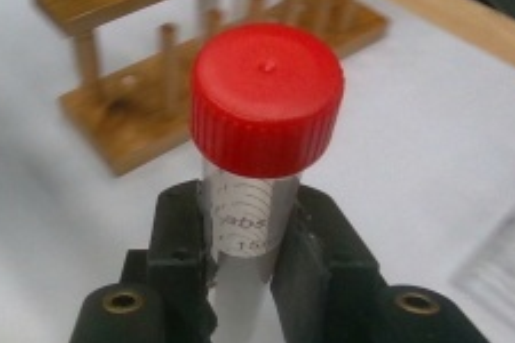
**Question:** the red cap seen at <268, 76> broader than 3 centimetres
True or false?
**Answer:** false

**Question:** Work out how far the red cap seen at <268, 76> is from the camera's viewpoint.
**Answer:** 2.2 inches from the camera.

